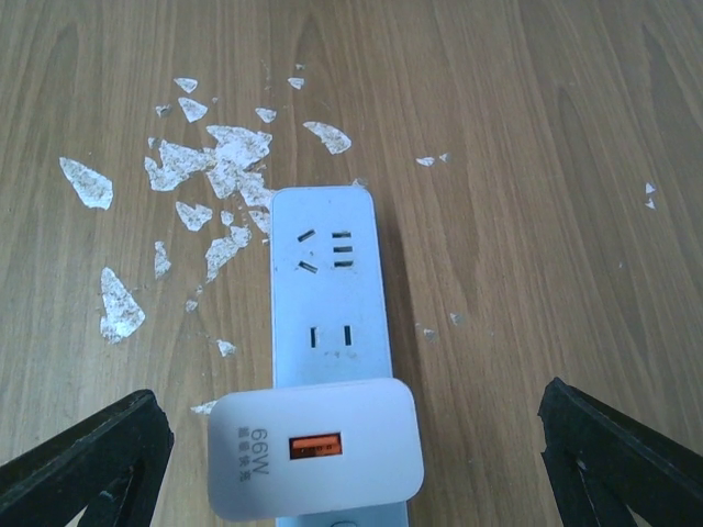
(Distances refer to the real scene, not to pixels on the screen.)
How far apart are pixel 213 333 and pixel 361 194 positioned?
87 millimetres

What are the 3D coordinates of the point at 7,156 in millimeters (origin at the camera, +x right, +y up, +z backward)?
(-167, 53, -205)

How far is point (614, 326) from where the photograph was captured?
0.662 ft

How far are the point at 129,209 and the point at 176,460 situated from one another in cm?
11.4

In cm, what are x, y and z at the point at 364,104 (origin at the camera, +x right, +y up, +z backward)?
(0.6, 8.8, -23.4)

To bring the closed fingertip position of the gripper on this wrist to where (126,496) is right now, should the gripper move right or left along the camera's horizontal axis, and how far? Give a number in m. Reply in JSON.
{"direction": "left", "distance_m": 0.043}

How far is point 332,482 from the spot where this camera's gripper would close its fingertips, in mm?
19

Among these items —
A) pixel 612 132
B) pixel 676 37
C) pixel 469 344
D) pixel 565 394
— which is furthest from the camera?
pixel 676 37

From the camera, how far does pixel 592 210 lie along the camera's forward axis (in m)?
0.224

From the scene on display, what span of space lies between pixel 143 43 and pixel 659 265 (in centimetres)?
29.9

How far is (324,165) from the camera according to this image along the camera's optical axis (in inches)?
8.61

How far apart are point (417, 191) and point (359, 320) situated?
0.279 ft

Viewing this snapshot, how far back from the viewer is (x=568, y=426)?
83 mm

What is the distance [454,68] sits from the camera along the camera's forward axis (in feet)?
0.819

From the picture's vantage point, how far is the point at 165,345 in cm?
18.1

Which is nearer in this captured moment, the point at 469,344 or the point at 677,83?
the point at 469,344

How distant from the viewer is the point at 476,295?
20.1cm

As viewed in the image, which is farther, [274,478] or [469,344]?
[469,344]

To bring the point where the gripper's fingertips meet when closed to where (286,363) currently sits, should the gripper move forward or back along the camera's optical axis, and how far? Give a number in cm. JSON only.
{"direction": "forward", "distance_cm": 6.0}

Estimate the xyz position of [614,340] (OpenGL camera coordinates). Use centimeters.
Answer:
(12.2, -3.5, -19.9)

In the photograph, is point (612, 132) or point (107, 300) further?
point (612, 132)

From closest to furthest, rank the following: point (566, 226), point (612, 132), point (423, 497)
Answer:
point (423, 497)
point (566, 226)
point (612, 132)

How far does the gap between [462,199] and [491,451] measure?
119 mm

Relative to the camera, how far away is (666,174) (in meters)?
0.236

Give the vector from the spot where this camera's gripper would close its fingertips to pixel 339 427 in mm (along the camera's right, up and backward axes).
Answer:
(-4, -6, -8)

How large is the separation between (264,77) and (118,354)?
0.159 metres

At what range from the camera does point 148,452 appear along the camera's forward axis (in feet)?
0.283
